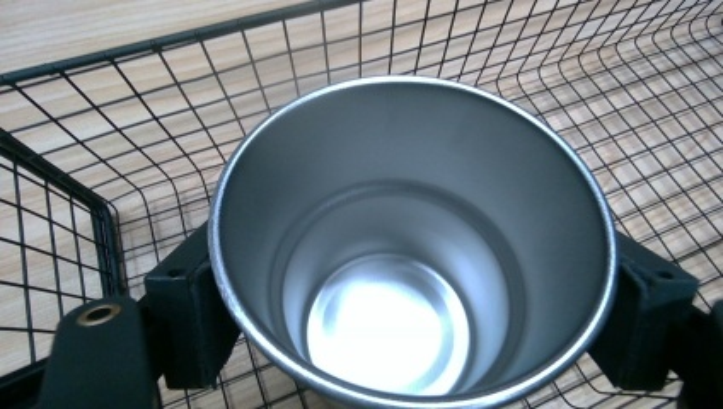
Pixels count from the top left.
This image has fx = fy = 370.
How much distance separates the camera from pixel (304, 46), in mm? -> ~208 millimetres
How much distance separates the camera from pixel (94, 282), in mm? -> ~153 millimetres
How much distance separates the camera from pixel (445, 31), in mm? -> ~216 millimetres
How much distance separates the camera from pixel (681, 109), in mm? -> ~195 millimetres
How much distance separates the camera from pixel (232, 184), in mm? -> ~71 millimetres
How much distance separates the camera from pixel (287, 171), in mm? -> ~85 millimetres
